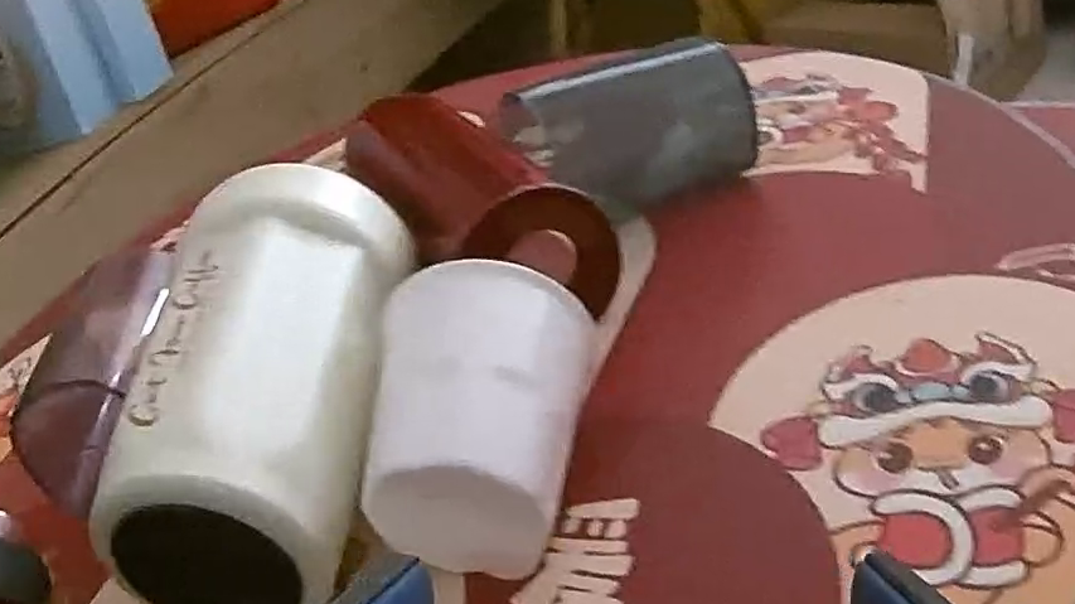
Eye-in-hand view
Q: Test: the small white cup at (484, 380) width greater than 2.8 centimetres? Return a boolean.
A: true
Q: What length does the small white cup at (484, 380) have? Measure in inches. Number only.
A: 3.3
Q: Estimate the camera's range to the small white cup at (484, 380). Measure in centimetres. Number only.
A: 23.2
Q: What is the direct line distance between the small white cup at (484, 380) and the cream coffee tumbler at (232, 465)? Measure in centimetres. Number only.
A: 6.6
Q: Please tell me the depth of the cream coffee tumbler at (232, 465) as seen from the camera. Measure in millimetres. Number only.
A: 208
